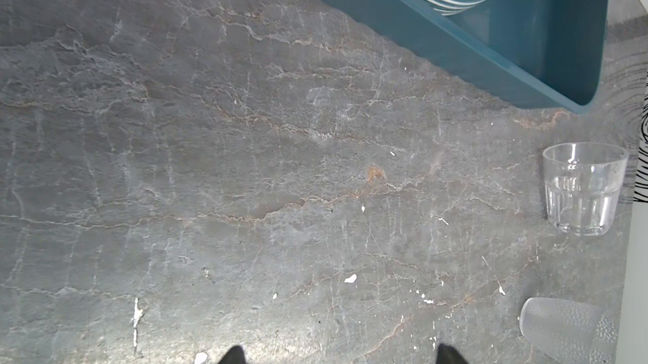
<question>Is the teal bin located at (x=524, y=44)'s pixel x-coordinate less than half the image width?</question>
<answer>no</answer>
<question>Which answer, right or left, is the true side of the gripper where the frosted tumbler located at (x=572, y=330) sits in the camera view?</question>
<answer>right</answer>
